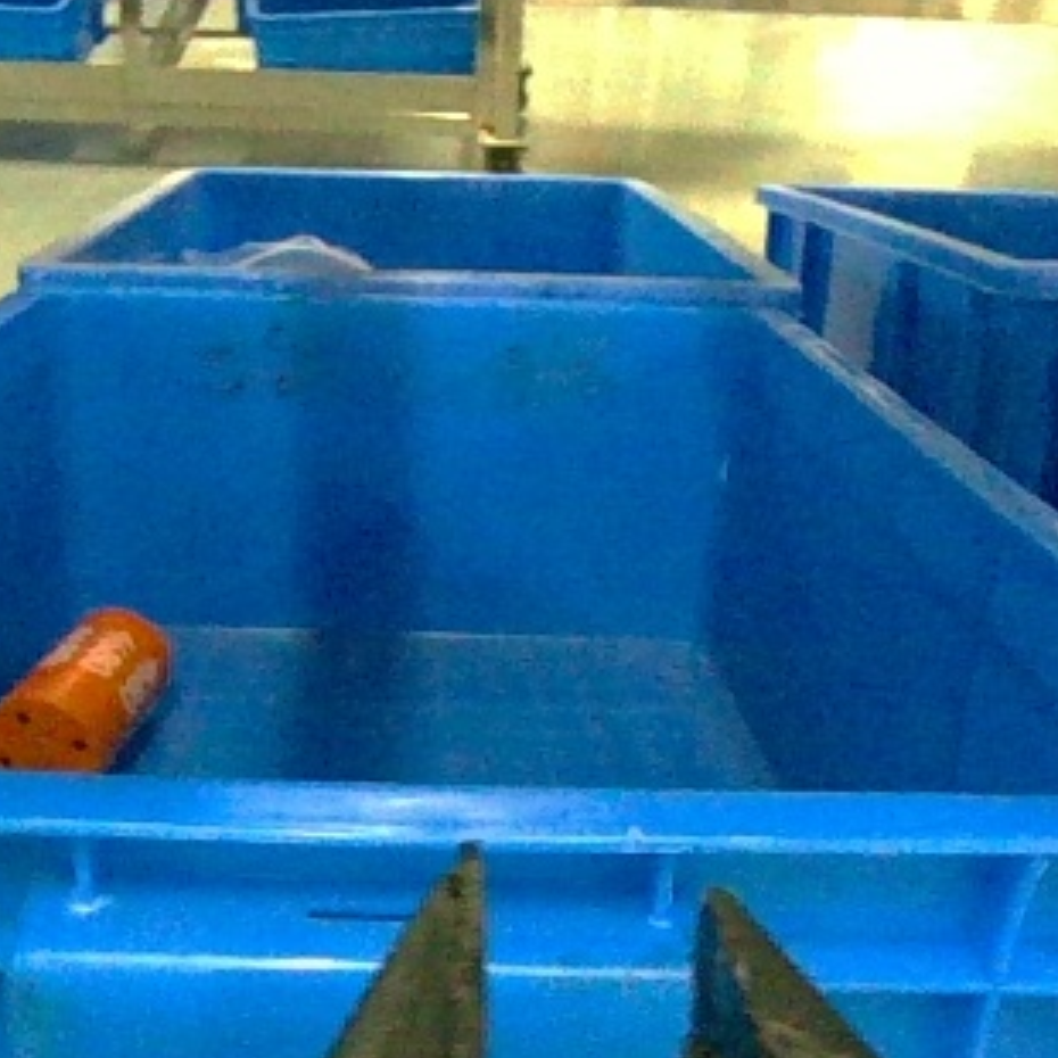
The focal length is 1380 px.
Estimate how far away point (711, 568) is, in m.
0.610
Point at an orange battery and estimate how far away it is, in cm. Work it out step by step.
Pixel: (93, 687)
Edges: (40, 662), (122, 745)
Size in pixels = √((122 - 40)² + (745 - 662)²) = 117 px
Real size ≈ 4.2 cm
Distance from the camera = focal length × real size / size in pixels = 1380 × 4.2 / 117 = 49.5 cm
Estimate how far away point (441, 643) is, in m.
0.625
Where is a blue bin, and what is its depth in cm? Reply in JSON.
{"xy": [950, 291], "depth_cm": 68.6}
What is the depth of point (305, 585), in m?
0.620
